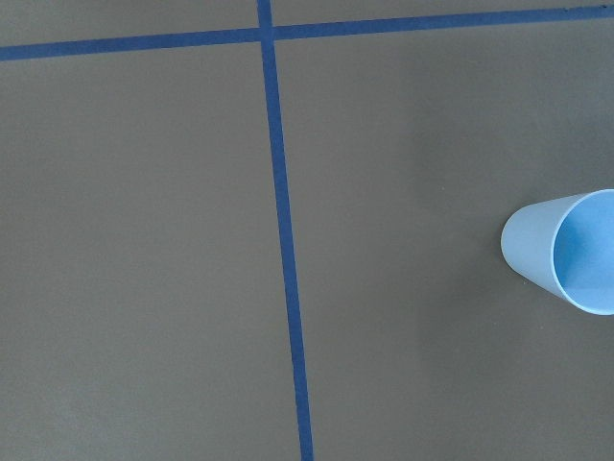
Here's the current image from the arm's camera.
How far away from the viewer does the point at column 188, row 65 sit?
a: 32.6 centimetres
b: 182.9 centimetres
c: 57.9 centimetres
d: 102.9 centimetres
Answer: a
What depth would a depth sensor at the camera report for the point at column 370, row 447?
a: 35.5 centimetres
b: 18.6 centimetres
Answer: a
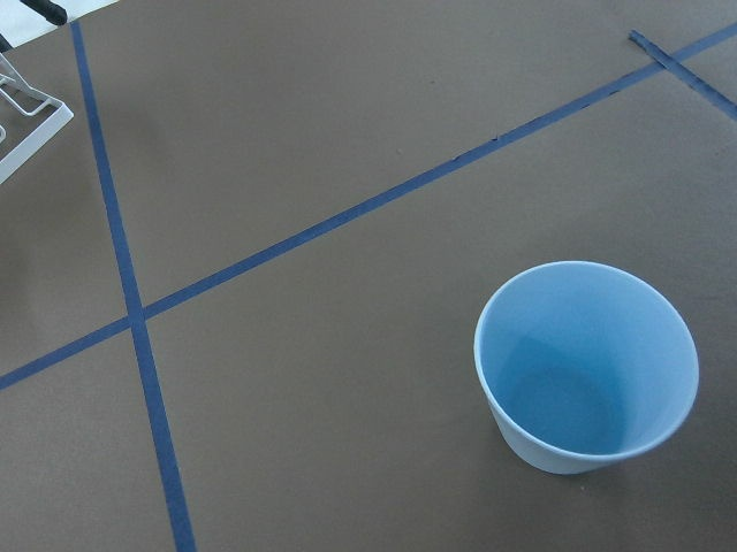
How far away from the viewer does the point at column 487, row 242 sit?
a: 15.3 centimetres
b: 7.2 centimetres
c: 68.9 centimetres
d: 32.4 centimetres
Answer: d
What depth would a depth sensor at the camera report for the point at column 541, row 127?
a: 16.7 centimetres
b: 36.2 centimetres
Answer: b
